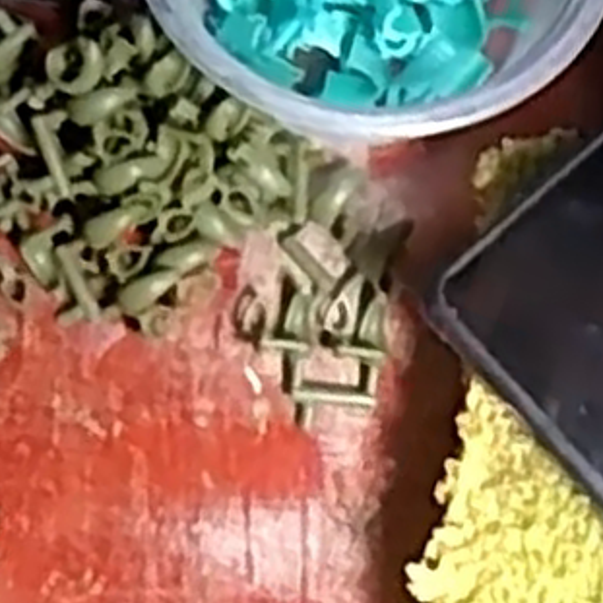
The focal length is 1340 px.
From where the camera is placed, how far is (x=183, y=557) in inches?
13.13

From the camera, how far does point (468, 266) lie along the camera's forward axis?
0.984 feet

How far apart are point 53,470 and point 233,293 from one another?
6.3cm

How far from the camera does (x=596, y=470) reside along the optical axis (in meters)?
0.29

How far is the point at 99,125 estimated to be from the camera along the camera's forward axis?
0.33 metres

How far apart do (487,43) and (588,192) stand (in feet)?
0.21

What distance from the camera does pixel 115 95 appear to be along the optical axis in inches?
12.88

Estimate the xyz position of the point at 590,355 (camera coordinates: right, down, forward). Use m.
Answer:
(0.063, 0.011, 0.296)

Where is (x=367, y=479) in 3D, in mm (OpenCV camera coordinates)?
(16, 44, 339)

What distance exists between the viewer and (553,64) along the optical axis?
0.31 m

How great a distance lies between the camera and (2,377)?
0.34 meters

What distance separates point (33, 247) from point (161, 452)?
6.1 cm

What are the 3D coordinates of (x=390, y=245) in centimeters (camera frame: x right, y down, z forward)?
(2.3, -1.5, 34.3)

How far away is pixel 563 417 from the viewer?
294 millimetres

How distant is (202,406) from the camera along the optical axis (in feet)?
1.12
